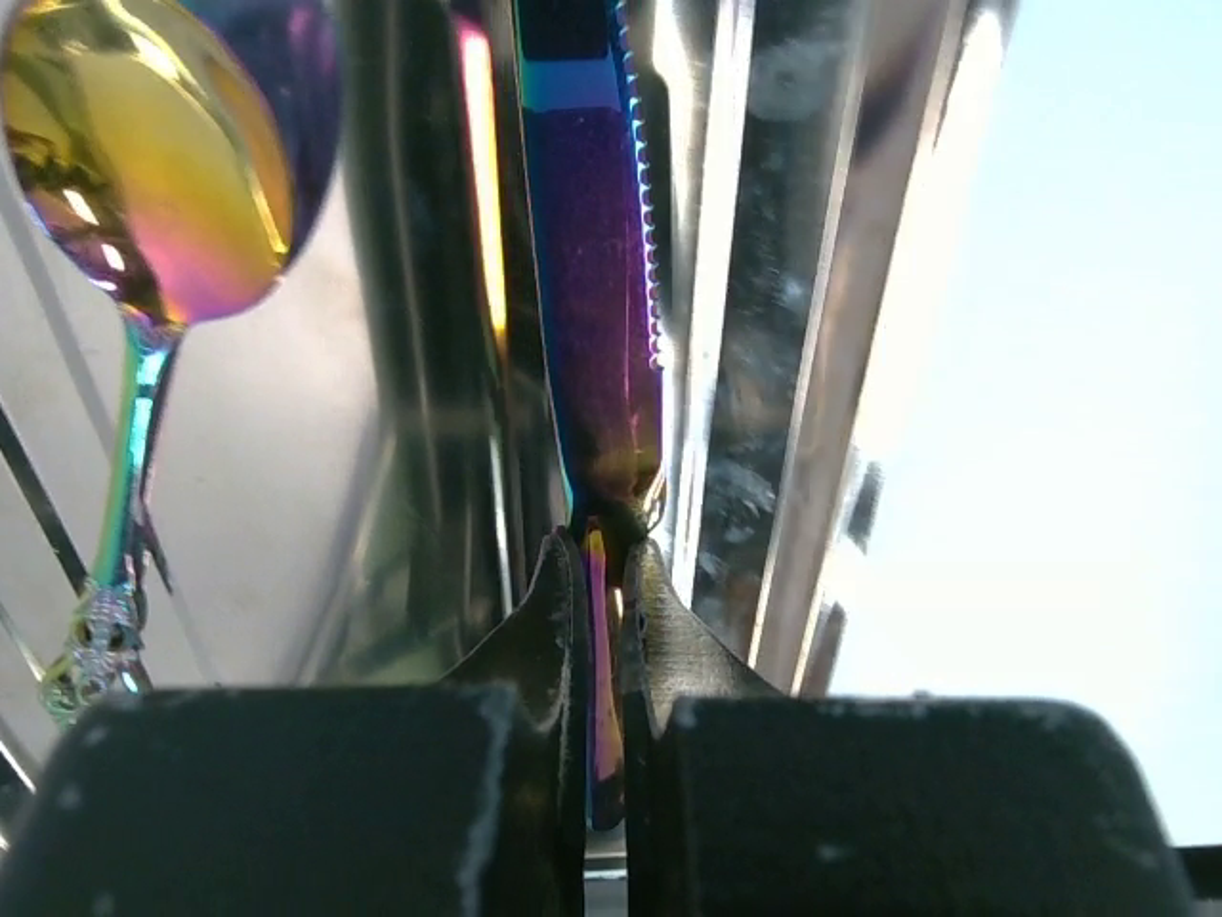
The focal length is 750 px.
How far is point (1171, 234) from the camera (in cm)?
15.2
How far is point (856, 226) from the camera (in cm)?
14.4
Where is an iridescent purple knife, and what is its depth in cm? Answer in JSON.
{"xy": [587, 180], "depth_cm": 11.3}
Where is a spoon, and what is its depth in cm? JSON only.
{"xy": [172, 163], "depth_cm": 10.4}
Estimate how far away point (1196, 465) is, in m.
0.187
